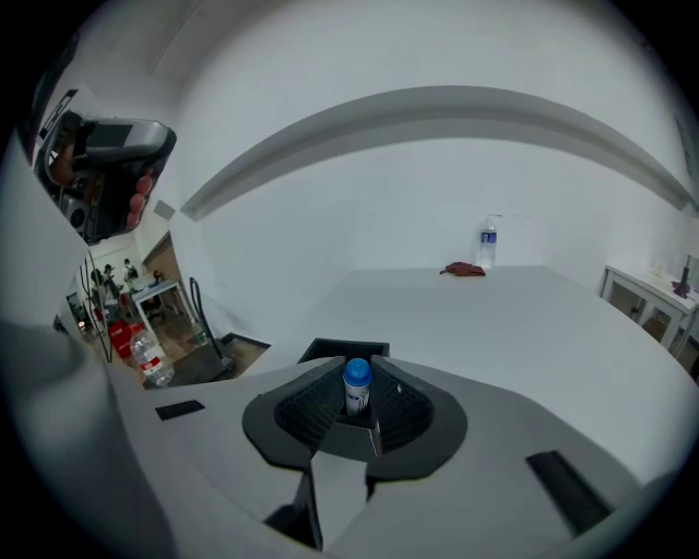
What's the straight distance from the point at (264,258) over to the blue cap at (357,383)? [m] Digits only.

1.007

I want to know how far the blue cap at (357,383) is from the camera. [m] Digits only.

0.097

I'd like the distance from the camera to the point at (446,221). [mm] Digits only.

588

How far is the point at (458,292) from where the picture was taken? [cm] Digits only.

46.0

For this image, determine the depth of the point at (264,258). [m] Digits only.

0.930

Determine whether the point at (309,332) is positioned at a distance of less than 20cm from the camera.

no

